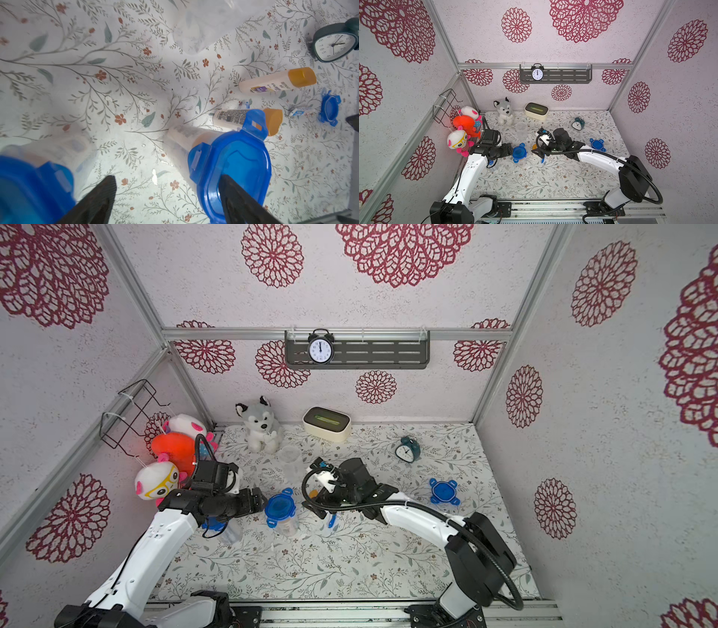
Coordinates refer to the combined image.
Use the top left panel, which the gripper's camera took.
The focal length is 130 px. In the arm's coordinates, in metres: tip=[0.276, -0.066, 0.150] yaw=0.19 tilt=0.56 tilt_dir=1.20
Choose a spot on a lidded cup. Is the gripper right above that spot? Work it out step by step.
Lidded cup: at (233, 168)
Going straight down, the gripper lands at: (146, 140)
Gap right in the image ~ 0.062 m
Gap up in the image ~ -0.001 m
Image right, in the arm's axes = (cos(yaw), sin(yaw)) = (cos(0.19), sin(0.19)) = (0.982, 0.189)
Image up, in the arm's axes = (-sin(yaw), cos(yaw)) = (-0.189, 0.982)
Move = gap right * image right + gap up * image up = 0.062 * (0.982, 0.189) + (-0.001) * (-0.189, 0.982) = (0.061, 0.011) m
Goal = tip + move = (0.276, -0.066) + (0.061, 0.011) = (0.337, -0.055) m
Distance to move = sqrt(0.061**2 + 0.011**2) = 0.062 m
Lined up (within 0.02 m)? 0.062 >= 0.02, so no
